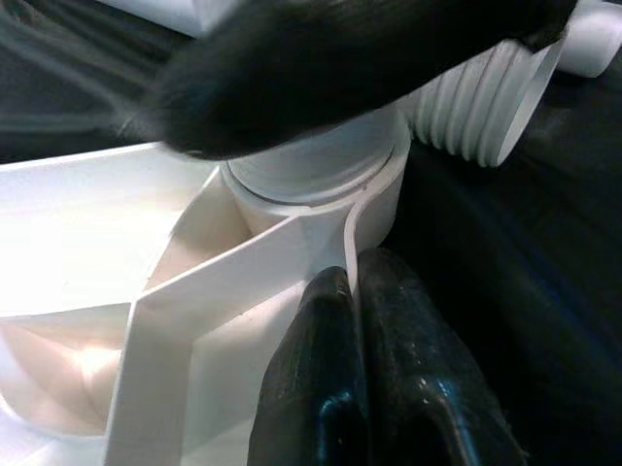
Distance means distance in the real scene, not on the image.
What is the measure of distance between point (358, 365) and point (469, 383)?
17 millimetres

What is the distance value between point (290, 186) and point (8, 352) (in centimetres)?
10.4

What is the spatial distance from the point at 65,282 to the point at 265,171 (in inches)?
4.22

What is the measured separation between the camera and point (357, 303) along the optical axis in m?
0.08

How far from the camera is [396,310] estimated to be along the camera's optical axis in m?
0.07

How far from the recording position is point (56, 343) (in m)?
0.14

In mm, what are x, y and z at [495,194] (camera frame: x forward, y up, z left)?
(133, 12, -61)

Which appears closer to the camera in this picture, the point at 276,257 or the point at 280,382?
the point at 280,382

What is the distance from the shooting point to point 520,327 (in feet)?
0.35

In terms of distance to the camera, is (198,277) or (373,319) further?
(198,277)

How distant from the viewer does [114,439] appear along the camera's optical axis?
3.62 inches

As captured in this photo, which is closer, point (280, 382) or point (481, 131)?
point (280, 382)

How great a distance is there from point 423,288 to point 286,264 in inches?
2.03

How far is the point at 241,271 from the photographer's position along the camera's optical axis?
4.60 inches

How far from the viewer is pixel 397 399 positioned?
0.188 ft

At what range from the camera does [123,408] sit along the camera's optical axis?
9.9cm

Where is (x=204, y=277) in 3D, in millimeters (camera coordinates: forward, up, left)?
(114, -13, 31)

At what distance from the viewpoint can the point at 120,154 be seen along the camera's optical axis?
143 mm

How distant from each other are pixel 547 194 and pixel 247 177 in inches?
4.03

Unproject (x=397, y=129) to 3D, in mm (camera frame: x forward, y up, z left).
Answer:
(103, 27, -22)

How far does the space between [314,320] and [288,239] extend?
0.142 feet
